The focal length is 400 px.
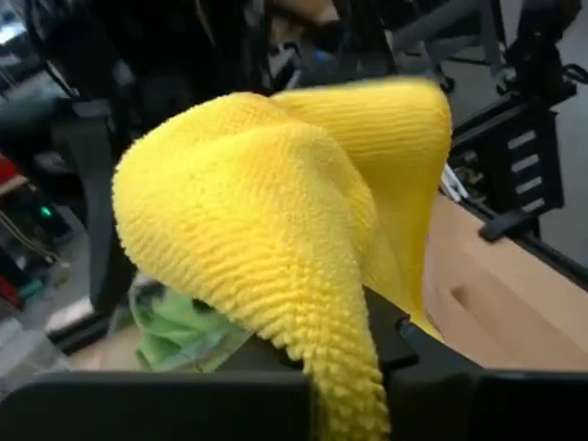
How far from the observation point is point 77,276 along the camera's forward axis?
348.2 cm

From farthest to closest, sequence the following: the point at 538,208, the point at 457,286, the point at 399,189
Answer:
1. the point at 538,208
2. the point at 457,286
3. the point at 399,189

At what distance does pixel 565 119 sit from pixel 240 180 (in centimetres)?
249.5

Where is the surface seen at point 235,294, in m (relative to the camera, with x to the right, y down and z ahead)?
(-0.011, 0.014, 0.073)

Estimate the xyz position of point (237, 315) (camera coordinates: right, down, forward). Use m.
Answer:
(-0.010, 0.017, 0.072)

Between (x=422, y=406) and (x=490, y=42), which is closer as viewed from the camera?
(x=422, y=406)

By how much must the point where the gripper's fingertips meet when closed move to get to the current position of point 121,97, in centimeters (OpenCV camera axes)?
(-8.9, -7.7, 7.4)

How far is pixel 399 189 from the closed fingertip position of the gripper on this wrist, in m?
0.04

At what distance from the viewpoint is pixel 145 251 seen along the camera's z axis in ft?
0.28

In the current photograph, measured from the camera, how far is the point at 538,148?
637 millimetres

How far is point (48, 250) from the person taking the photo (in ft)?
13.83

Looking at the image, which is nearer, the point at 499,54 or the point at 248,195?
the point at 248,195

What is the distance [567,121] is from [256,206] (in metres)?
2.46

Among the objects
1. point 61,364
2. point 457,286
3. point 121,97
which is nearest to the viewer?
point 121,97

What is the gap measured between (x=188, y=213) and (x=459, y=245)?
0.44 meters

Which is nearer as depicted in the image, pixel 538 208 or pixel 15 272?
pixel 538 208

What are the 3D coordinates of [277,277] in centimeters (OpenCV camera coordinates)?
(-0.3, 1.0, 7.1)

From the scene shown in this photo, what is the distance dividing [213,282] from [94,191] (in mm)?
117

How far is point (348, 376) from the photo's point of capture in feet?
0.20

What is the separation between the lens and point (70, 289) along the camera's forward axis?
10.768 ft

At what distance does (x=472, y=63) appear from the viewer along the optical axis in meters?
3.26

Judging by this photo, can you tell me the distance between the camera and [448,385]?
4.2 cm

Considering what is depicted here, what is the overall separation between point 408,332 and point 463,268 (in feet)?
1.31

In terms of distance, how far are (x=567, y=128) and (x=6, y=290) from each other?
4.31 meters

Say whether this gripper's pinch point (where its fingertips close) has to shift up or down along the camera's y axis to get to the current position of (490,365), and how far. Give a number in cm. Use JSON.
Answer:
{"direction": "down", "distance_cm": 10.1}

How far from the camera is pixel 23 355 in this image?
1.707 feet

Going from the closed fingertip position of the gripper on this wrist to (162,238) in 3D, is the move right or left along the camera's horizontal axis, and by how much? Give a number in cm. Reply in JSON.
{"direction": "left", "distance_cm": 3.7}
